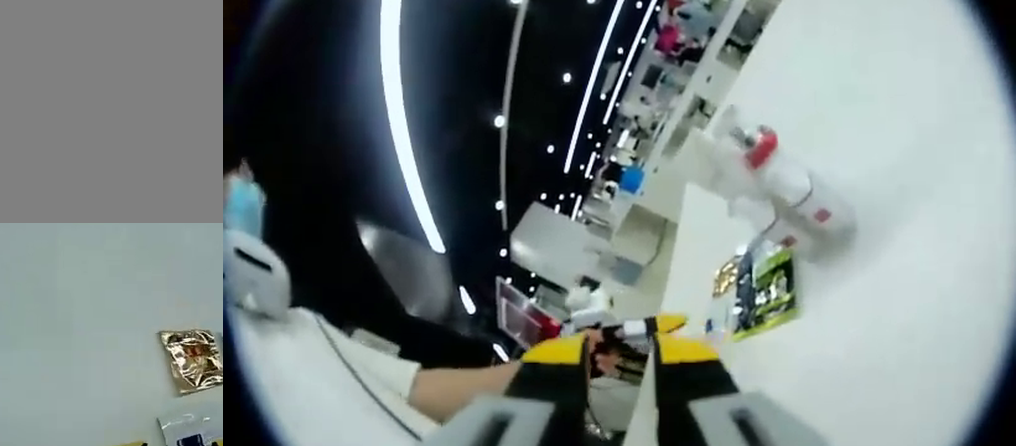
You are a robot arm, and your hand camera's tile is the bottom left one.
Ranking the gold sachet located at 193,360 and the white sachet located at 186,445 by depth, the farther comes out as the gold sachet.
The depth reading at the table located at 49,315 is 0.184 m.
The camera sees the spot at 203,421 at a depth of 0.156 m.
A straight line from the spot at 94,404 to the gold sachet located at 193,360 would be 0.101 m long.
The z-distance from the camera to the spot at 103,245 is 0.249 m.
